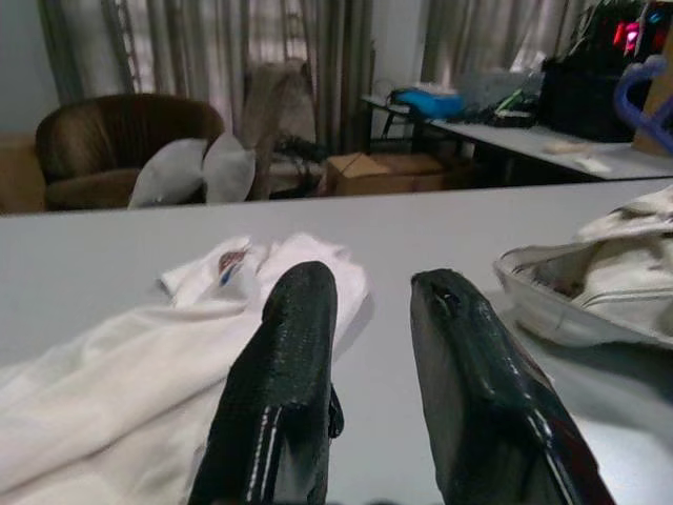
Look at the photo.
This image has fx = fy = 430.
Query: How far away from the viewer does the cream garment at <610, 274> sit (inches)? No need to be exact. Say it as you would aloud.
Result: fourteen inches
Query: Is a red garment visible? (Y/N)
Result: N
